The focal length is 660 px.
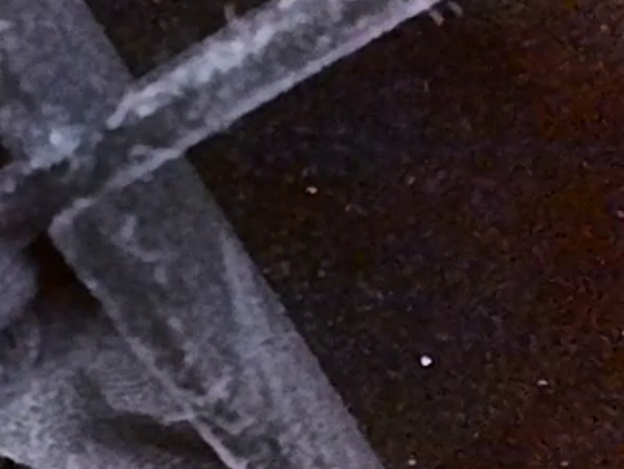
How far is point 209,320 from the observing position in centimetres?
5.1

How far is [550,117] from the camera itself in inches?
3.89

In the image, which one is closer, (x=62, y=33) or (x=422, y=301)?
(x=62, y=33)

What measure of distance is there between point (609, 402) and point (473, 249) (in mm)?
38

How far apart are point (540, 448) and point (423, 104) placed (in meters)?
0.06

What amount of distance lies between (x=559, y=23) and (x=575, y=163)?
22 mm

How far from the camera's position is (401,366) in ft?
0.36

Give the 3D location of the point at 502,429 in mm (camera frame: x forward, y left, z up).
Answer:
(114, -36, -35)

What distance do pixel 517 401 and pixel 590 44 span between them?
0.203 feet

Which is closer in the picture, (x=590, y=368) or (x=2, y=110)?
(x=2, y=110)

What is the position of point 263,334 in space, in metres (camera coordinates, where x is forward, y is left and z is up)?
(0.072, 0.005, -0.011)

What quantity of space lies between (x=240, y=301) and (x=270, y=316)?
1.6cm

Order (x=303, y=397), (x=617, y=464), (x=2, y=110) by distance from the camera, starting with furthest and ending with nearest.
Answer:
(x=617, y=464)
(x=303, y=397)
(x=2, y=110)

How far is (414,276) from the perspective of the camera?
0.341 ft

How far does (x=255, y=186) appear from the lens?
95mm

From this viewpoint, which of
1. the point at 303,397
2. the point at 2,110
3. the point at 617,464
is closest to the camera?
the point at 2,110

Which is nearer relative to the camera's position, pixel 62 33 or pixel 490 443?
pixel 62 33

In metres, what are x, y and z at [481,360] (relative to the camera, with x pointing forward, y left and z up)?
(0.111, -0.030, -0.022)

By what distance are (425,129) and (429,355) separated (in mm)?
38

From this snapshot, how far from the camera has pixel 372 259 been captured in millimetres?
102

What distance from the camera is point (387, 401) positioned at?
110 millimetres

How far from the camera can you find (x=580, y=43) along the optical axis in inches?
3.76

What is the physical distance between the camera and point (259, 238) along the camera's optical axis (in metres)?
0.10
